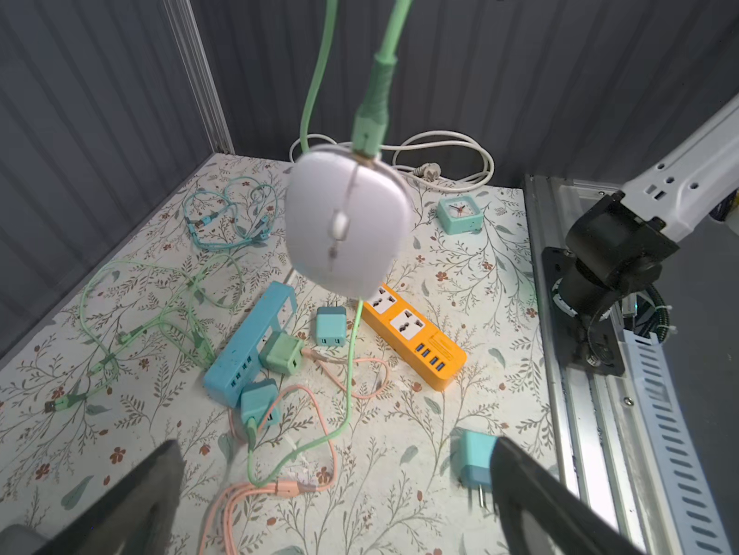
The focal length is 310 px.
* **the blue power strip at pixel x=233, y=371 L/R of the fingertips:** left
* **end effector line-up move for the white wireless mouse (cm):** right: 0.5; up: 6.0
* **L/R of the orange power strip at pixel x=427, y=349 w.r.t. gripper:** right
* **TCP to the orange power strip at pixel x=427, y=349 along tool axis (cm):** 24.0
* **end effector to the white wireless mouse axial (cm):** 4.8
